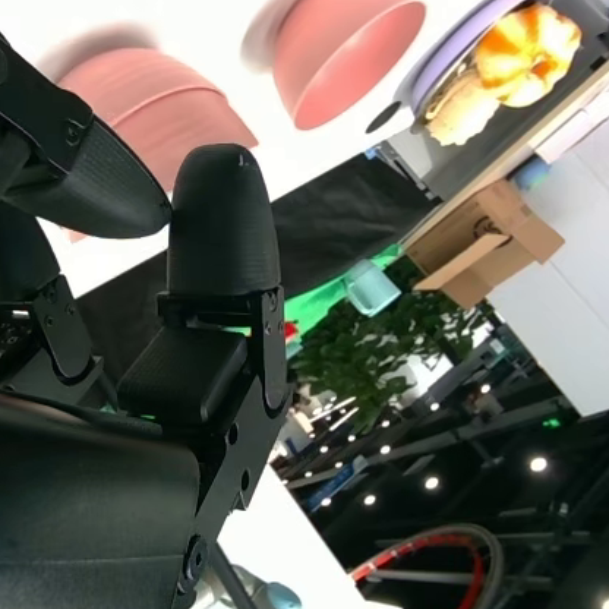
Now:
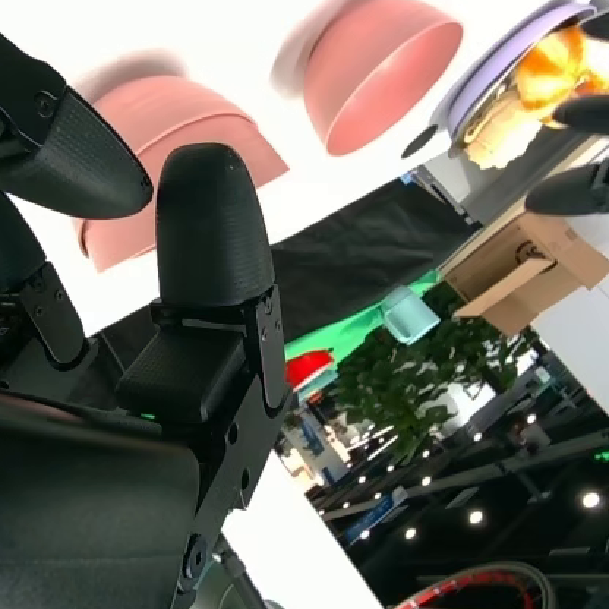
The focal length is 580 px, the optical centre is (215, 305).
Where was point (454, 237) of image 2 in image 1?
[415, 212]
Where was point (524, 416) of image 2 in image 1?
[479, 386]
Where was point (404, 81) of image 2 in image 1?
[369, 58]
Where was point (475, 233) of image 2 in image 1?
[435, 208]
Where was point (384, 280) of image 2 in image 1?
[348, 253]
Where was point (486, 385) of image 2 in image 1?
[444, 357]
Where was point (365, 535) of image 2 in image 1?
[326, 502]
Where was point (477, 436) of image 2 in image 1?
[434, 406]
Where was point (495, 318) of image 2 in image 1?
[453, 291]
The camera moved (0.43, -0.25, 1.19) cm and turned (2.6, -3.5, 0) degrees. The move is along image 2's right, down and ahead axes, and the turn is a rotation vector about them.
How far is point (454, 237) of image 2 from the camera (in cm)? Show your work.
In image 1: (415, 212)
Lens distortion: small
Corrected for the turn = (415, 212) rotated by (-2.6, 3.5, 0) degrees = (454, 237)
Disparity in x = 454 - 454 = 0 px, too small to triangulate
Estimated depth ≈ 104.6 cm
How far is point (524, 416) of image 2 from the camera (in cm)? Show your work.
In image 1: (479, 386)
Lens distortion: small
Corrected for the turn = (479, 386) rotated by (-2.6, 3.5, 0) degrees = (525, 416)
Disparity in x = 525 - 524 = 1 px, too small to triangulate
Estimated depth ≈ 422.9 cm
